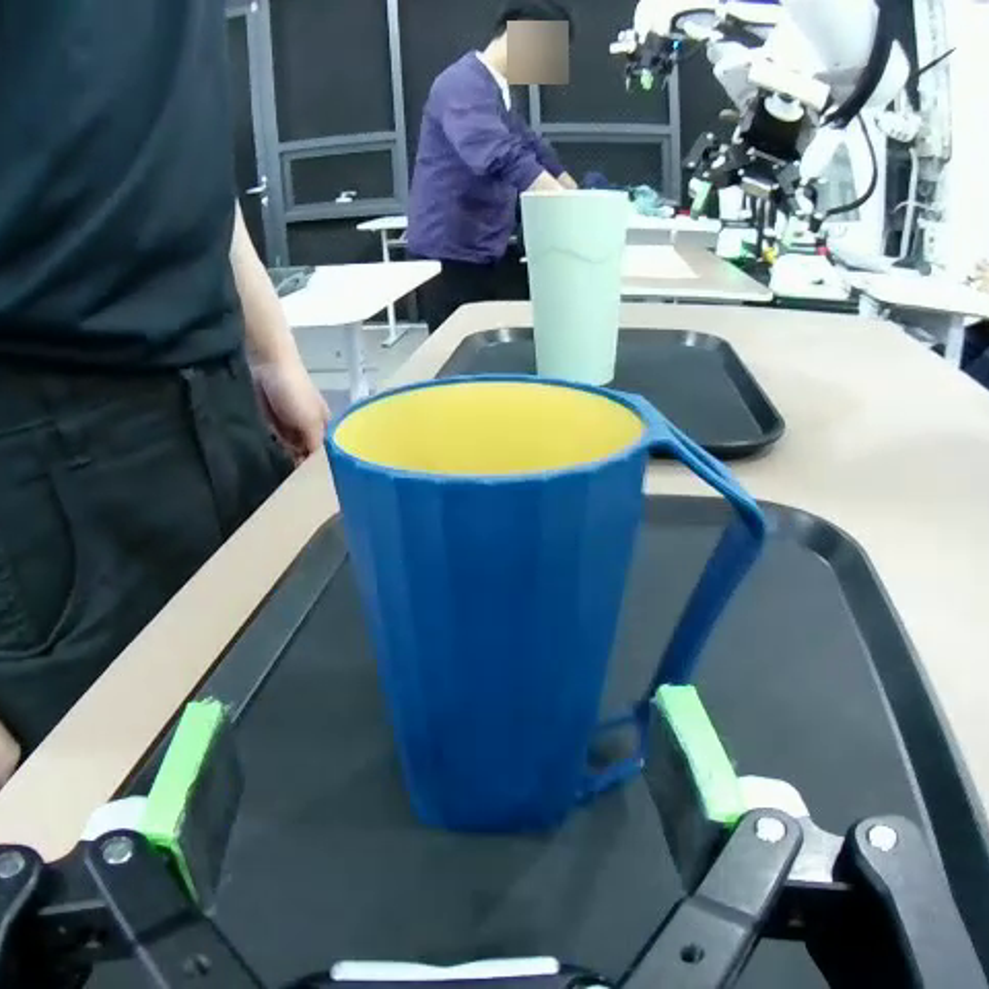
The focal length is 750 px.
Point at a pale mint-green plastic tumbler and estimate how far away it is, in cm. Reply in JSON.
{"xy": [573, 227], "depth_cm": 53.9}
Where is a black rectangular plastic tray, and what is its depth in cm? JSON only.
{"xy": [693, 376], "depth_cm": 62.5}
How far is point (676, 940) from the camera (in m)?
0.071
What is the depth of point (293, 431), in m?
0.660
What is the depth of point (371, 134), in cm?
443.2
